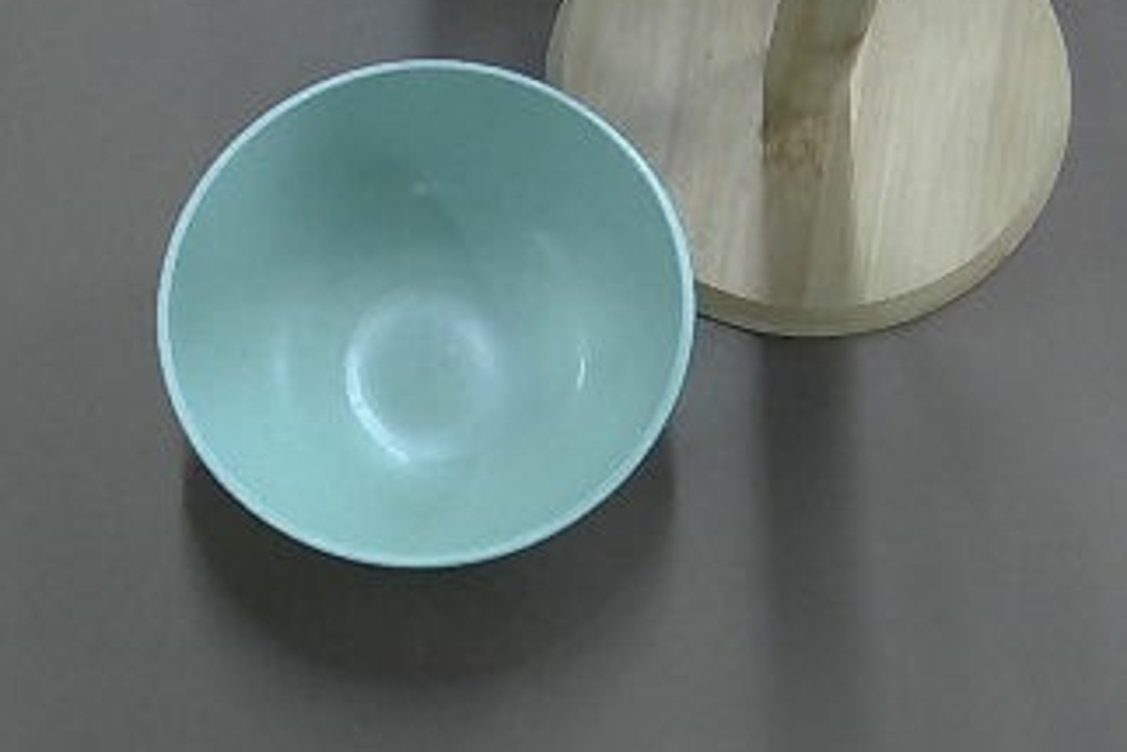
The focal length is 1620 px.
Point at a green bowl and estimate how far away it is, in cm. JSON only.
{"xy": [428, 299], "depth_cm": 45.3}
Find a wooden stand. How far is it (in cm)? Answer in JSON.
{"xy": [824, 47], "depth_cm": 42.2}
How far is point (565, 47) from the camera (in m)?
0.475
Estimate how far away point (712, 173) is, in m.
0.461
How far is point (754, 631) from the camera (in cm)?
43.5
